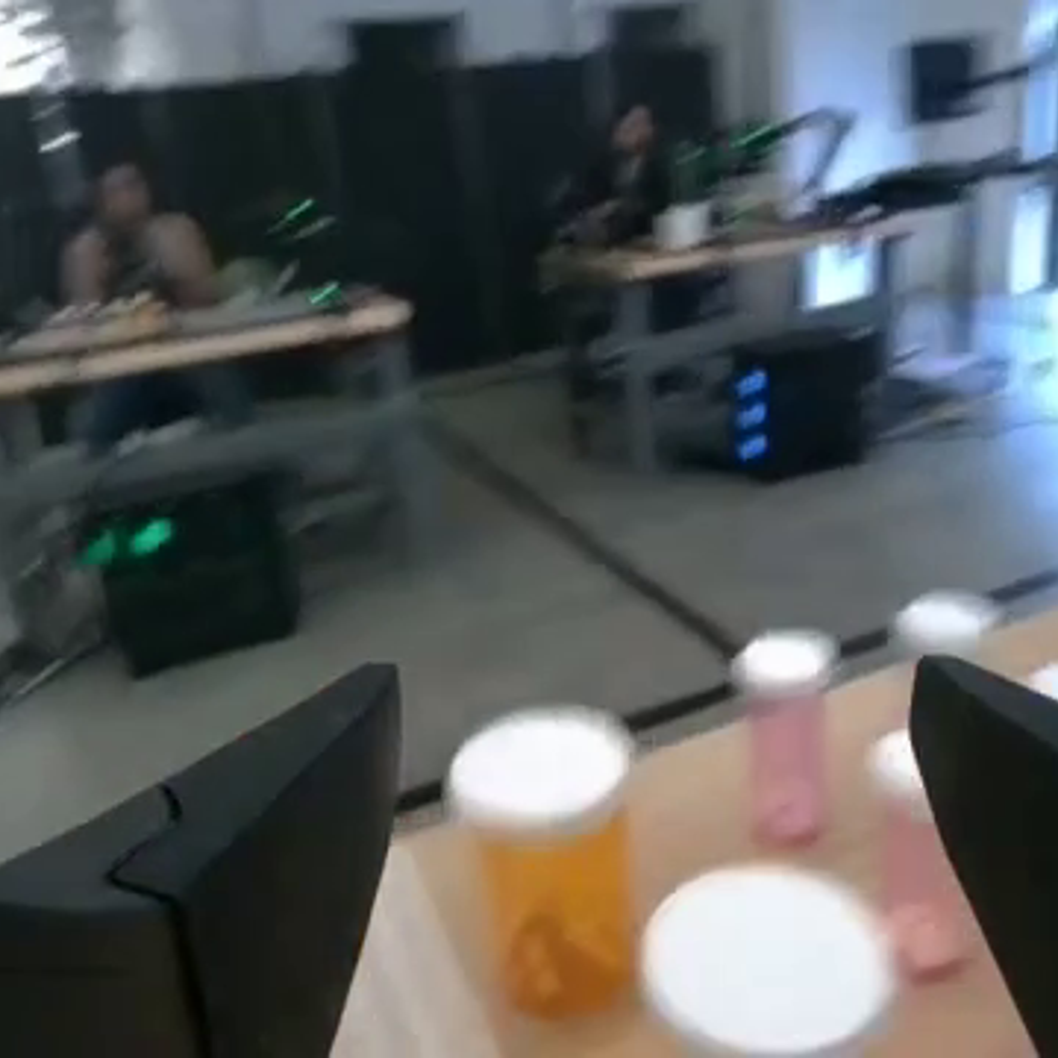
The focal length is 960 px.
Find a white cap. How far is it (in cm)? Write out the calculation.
Location: (771, 980)
Opposite edges: (642, 961), (891, 961)
Apparent size = 891 - 642 = 249 px
True size ~ 4.5 cm
Distance = focal length * true size / apparent size = 960 * 4.5 / 249 = 17.3 cm
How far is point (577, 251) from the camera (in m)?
3.400
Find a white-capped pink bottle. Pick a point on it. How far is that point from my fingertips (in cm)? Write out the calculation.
Where the fingertips would meet: pixel (656, 704), depth ~ 11.0 cm
White-capped pink bottle: pixel (783, 665), depth ~ 27.7 cm
Ahead = object depth - fingertip depth = 27.7 - 11.0 = 16.7 cm
Right of the fingertips ~ 5.2 cm
Down from the fingertips ~ 1.8 cm
Total distance = sqrt(ahead**2 + right**2 + down**2) = sqrt(16.7**2 + 5.2**2 + 1.8**2) = 17.6 cm
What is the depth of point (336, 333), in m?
2.531
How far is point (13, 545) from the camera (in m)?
2.583
